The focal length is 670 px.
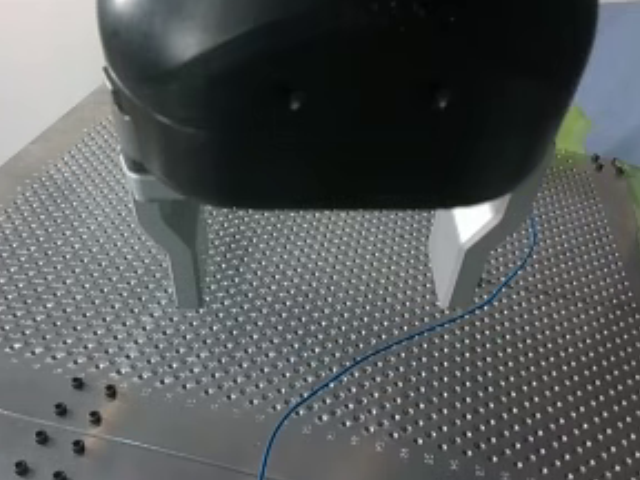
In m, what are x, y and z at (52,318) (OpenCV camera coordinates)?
(-0.254, 0.075, 0.623)

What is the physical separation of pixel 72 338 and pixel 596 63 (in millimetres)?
1155

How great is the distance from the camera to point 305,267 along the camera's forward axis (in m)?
0.75

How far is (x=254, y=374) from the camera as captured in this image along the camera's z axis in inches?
23.58

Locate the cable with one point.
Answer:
(361,361)

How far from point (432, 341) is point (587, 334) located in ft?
0.55

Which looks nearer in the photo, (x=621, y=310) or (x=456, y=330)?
(x=456, y=330)

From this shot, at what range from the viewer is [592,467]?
0.56 metres

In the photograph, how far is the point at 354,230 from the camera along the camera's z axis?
82.6cm

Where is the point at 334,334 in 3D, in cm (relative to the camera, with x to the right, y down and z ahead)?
(1.4, 9.3, 66.1)

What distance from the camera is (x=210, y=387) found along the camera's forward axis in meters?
0.58

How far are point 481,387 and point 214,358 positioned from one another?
24.5 centimetres

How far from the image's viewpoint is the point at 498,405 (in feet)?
2.00

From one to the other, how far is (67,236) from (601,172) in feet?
2.55

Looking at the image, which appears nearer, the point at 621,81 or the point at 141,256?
the point at 141,256

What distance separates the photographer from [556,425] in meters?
0.60

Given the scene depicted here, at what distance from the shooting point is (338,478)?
518 millimetres

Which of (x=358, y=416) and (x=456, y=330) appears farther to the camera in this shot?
(x=456, y=330)
